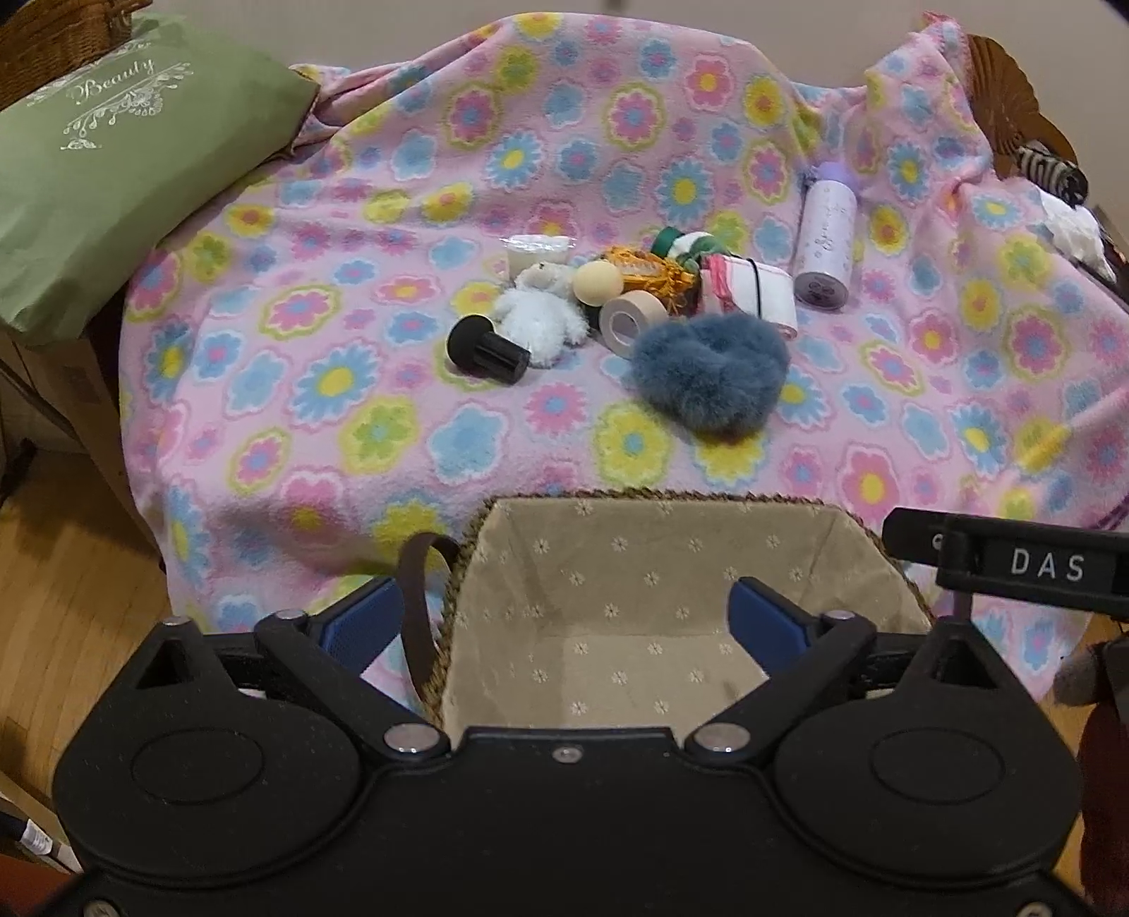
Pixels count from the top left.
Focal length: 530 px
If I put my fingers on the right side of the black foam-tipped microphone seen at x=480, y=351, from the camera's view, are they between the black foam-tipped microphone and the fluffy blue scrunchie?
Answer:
Yes.
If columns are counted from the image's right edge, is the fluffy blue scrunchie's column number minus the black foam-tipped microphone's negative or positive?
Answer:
Negative.
